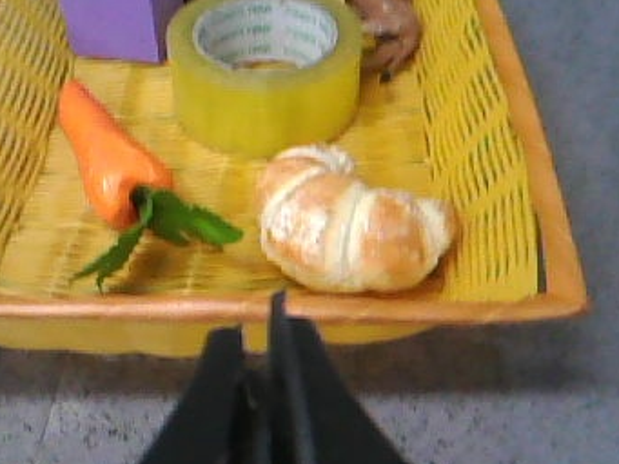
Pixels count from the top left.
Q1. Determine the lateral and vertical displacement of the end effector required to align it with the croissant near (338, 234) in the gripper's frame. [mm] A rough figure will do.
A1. Right 34 mm / down 96 mm.

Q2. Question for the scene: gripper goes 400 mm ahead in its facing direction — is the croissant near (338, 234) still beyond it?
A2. No.

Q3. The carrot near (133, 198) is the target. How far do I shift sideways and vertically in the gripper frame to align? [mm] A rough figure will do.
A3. Left 58 mm / down 97 mm.

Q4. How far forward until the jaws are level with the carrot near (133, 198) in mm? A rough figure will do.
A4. 285 mm.

